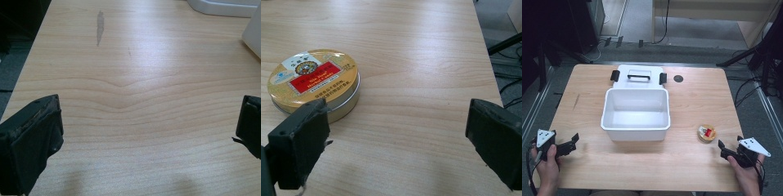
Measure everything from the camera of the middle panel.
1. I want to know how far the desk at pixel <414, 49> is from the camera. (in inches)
8.1
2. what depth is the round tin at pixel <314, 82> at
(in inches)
5.2
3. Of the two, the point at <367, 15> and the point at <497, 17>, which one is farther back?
point at <497, 17>
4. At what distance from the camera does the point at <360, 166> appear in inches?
4.5
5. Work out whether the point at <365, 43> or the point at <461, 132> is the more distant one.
point at <365, 43>
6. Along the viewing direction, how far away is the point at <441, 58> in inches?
7.7
